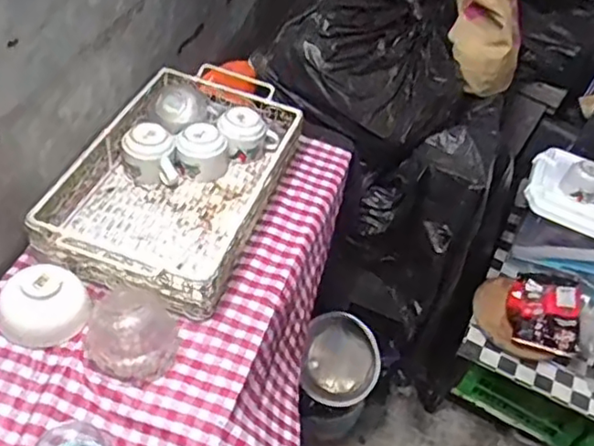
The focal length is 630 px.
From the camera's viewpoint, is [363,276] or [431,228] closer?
[431,228]

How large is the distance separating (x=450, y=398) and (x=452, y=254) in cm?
57.7

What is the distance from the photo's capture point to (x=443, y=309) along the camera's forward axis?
4.523 feet

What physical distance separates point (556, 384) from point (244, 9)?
3.592 feet

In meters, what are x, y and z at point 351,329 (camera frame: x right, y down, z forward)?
(0.131, 0.257, 1.526)

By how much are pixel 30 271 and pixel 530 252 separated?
111.3 cm

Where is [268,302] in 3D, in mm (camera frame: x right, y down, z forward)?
(-39, 110, 866)

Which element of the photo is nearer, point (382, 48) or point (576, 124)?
point (382, 48)

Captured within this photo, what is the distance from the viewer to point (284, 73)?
1.136 metres

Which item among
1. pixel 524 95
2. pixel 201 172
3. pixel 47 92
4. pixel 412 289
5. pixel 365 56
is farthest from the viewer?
pixel 524 95

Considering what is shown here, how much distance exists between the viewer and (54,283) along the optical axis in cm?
77.3

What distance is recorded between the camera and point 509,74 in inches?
54.39

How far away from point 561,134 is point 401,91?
75.1cm

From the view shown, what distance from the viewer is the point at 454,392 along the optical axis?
161.5cm

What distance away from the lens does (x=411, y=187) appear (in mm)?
1185

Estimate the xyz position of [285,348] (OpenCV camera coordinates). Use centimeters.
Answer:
(-1.6, 18.0, 90.3)

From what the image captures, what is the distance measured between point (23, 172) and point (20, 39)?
0.558 ft

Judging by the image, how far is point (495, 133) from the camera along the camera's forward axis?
49.67 inches

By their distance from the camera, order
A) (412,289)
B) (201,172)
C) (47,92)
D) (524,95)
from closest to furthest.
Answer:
(47,92), (201,172), (412,289), (524,95)

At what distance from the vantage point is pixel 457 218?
1179 millimetres

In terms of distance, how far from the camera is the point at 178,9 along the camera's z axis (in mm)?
1143

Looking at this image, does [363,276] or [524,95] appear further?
[524,95]

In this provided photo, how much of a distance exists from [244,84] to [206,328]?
46.3cm
